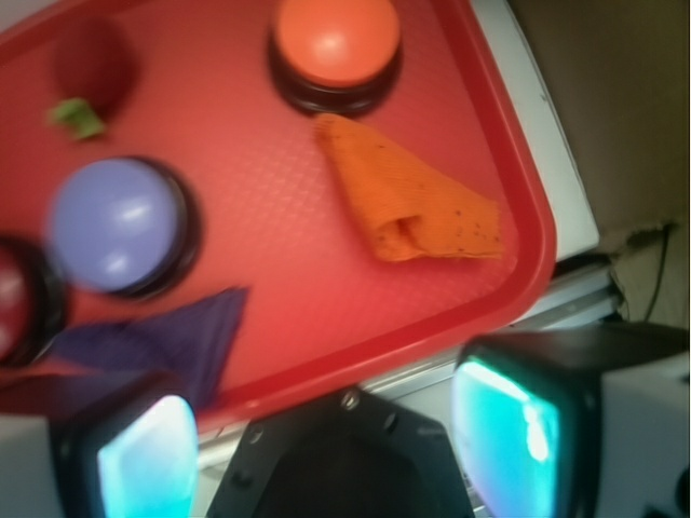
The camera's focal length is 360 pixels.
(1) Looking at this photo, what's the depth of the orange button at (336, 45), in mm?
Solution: 201 mm
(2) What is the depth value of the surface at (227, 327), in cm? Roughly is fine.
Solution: 22 cm
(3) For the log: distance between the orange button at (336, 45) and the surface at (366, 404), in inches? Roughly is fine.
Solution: 8 in
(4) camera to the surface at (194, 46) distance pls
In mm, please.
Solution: 231 mm
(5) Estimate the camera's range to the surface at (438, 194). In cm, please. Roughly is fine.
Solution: 20 cm
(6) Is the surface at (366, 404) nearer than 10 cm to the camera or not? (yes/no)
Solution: no
